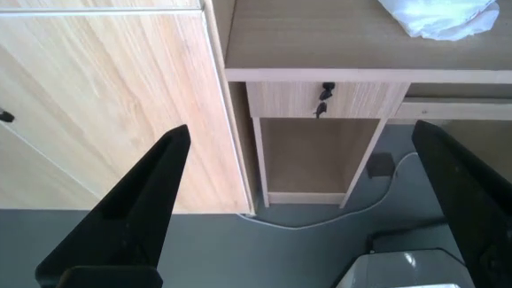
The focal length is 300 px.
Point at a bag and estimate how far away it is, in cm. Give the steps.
Location: (438, 6)
Edges: (387, 10), (499, 10)
Size in the image = 499 - 387 = 112 px
Actual size ~ 18.7 cm
Distance from the camera = focal length * actual size / size in the image = 300 * 18.7 / 112 = 50.1 cm
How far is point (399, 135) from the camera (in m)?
1.277
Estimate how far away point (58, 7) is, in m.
0.379
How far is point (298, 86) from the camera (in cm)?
52.9
